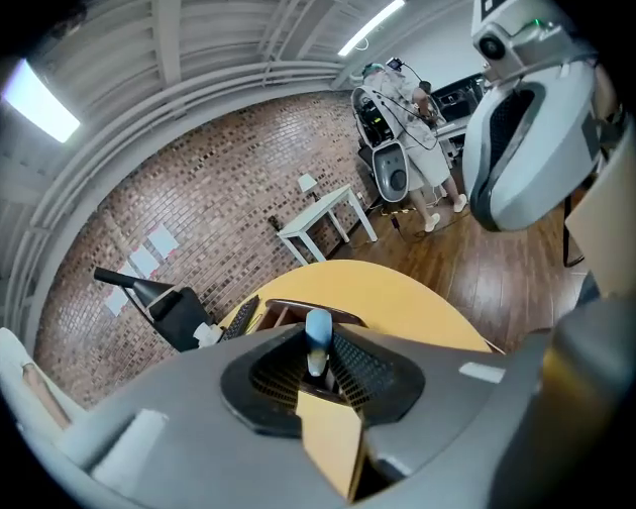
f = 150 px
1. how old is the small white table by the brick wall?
Can't tell its age from a photo.
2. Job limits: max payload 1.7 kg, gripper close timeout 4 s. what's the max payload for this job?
Max payload is 1.7 kg.
3. What is the depth value of the spot at pixel column 455, row 223? Use m. Number only.
1.19
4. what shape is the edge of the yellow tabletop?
Rounded, curved
5. Need the farther of the spot at pixel column 233, row 221 and the spot at pixel column 291, row 126 from the camera.
spot at pixel column 291, row 126
6. From the camera's point of view, is the spot at column 317, row 332 or the spot at pixel column 196, row 241 farther away?
spot at pixel column 196, row 241
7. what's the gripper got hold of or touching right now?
It looks to be on a blue, rounded item at the front of the gripper, though I can't tell what the item is.
8. Find the distance between the spot at pixel column 189, row 321 and the camera. Use m. Number only.
0.99
